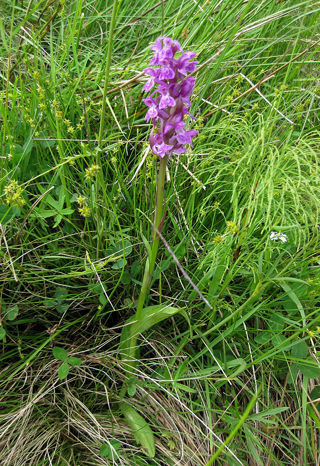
Is the gap between the camera and the orchid stem at pixel (x=149, y=262) smaller than 600 millimeters? Format: JSON -> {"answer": true}
Which is at a greater distance from the camera, the broad green leaf at pixel (x=145, y=323) or the wildflower plant at pixel (x=163, y=145)? Format: JSON -> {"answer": "broad green leaf"}
Does the gap between the lens and the spot at (x=103, y=342) exceed 810 millimeters? Format: JSON -> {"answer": false}
